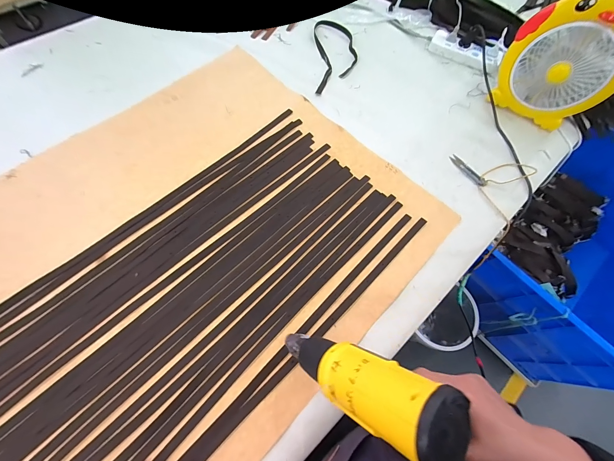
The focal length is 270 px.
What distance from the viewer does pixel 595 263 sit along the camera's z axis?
1.277m

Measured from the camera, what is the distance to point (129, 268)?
1.718 ft

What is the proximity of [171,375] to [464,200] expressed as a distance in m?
0.689

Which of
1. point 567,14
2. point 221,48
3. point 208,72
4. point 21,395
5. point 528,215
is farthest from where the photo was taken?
point 528,215

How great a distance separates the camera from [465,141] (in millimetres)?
694

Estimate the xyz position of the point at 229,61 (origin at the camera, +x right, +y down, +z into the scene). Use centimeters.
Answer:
(-21.8, -47.4, 75.6)

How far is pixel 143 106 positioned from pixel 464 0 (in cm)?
98.5

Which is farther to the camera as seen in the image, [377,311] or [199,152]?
[199,152]

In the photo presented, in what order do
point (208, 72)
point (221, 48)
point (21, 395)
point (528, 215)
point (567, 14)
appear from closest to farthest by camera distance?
point (21, 395) < point (567, 14) < point (208, 72) < point (221, 48) < point (528, 215)

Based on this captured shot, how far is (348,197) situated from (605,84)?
2.020 feet

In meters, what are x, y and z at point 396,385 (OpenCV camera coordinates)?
(0.083, 0.143, 0.250)

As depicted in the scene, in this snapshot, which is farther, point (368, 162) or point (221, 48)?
point (221, 48)

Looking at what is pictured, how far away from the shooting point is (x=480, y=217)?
0.599 meters

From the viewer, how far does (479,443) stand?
250 millimetres

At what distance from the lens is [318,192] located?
0.614 metres

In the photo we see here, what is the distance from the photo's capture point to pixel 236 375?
46.8 centimetres

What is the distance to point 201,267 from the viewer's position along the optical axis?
54.0cm

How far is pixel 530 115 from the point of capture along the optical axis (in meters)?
0.712

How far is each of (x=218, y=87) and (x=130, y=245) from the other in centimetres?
46.5

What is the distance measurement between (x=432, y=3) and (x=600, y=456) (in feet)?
3.692

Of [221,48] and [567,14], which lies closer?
[567,14]

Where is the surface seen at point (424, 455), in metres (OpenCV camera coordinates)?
(0.091, 0.174, 0.209)

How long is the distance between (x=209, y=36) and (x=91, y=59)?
349 millimetres
